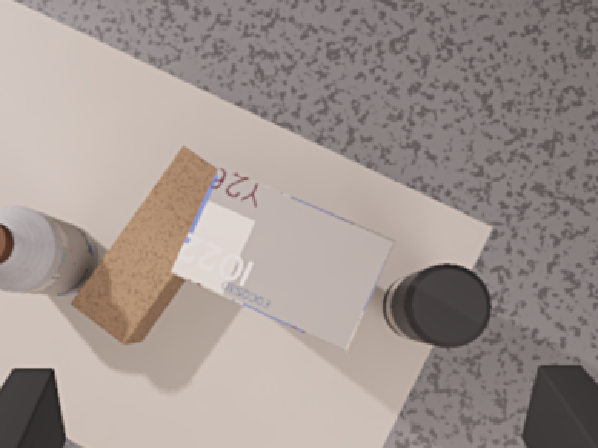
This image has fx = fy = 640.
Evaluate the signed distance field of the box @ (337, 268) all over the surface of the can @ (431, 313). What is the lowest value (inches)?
1.1 in
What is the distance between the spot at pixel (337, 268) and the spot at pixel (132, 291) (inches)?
9.7 in
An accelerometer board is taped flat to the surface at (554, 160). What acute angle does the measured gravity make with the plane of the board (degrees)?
90 deg
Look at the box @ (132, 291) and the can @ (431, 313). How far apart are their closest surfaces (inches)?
5.6 in
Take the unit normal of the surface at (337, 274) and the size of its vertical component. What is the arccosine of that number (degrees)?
0 deg
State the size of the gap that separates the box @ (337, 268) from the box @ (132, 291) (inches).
1.1 in
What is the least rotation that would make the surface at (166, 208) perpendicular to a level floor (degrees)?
90 deg
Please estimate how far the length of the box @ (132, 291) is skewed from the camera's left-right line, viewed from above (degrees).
55 deg
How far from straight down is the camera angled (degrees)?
8 deg
